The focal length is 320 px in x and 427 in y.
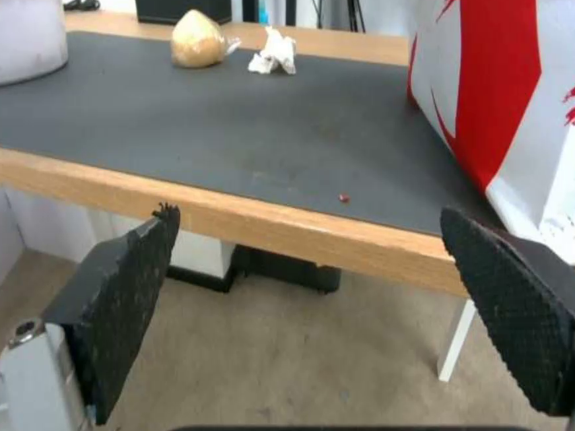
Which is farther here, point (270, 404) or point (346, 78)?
point (270, 404)

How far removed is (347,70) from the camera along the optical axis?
511 millimetres

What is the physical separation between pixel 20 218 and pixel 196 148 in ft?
4.916

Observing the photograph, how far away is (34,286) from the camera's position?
4.258ft

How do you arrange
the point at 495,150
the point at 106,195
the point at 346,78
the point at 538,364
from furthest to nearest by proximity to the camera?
the point at 346,78
the point at 106,195
the point at 495,150
the point at 538,364

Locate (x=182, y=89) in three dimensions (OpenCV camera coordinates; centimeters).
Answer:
(-14.1, -12.7, 42.9)

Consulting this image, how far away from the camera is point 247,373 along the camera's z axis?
3.629 feet

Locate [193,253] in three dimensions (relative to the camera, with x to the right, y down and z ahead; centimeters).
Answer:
(-39.2, 11.7, 133.1)

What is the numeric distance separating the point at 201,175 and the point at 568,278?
24.3 centimetres

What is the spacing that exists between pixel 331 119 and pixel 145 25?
2.038 feet

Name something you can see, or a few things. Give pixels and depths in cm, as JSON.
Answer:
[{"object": "crumpled tissue", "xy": [274, 52], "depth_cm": 48.0}, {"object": "small red crumb", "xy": [343, 198], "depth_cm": 24.5}, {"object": "dark mat", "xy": [202, 124], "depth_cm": 34.7}]

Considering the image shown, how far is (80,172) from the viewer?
0.283 metres

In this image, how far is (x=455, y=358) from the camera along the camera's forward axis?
1.096 metres

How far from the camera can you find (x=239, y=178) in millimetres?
269

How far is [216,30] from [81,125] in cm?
24.5

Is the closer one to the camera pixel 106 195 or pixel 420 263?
pixel 420 263

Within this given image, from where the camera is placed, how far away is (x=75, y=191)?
290mm

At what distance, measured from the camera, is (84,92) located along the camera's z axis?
416 millimetres
